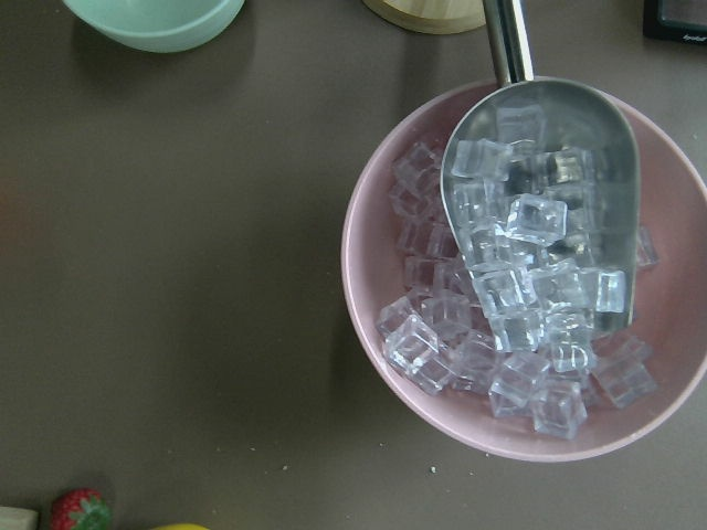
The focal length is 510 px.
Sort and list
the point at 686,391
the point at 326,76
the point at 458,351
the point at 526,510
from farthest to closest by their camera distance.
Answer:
the point at 326,76, the point at 526,510, the point at 458,351, the point at 686,391

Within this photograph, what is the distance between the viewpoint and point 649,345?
29.4cm

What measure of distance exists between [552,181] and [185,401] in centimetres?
27.1

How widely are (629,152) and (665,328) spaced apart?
104mm

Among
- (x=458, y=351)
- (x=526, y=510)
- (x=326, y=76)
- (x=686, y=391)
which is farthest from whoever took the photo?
(x=326, y=76)

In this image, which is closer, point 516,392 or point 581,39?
point 516,392

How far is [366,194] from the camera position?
275 millimetres

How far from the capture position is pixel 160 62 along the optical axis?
0.378 meters

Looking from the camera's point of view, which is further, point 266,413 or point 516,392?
point 266,413

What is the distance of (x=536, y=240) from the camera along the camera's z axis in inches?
10.84

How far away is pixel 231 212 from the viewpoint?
364 mm

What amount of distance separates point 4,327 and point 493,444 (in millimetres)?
329

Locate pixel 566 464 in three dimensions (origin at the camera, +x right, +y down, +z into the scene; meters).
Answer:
(0.142, 0.136, 0.344)

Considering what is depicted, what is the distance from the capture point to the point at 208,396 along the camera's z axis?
0.347 metres

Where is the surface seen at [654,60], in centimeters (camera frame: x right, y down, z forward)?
(22.5, -15.3, 38.2)

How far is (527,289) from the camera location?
0.893ft

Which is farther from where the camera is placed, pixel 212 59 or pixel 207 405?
pixel 212 59

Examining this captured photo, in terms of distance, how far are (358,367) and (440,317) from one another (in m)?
0.078

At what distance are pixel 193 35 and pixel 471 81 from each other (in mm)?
197

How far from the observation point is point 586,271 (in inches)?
10.73

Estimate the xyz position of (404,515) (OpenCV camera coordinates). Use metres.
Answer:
(0.033, 0.167, 0.338)

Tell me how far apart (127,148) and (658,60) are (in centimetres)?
39.9

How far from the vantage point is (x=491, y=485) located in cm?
34.1
